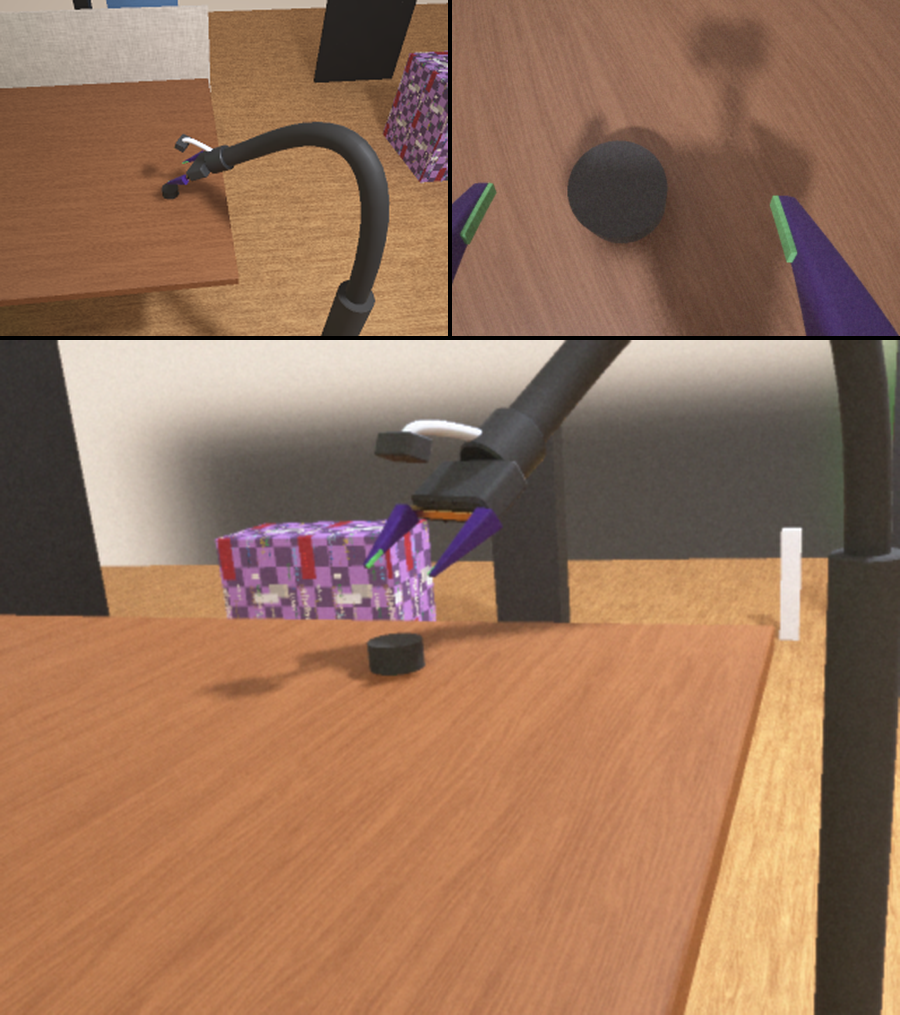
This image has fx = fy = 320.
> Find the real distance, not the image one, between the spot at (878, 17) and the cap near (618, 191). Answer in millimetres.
Around 322 mm, point to point.
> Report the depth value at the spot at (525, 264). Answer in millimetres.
179 mm or so.
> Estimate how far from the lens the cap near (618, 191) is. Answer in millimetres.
Its depth is about 169 mm.
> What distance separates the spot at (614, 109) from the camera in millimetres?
Depth: 217 mm.
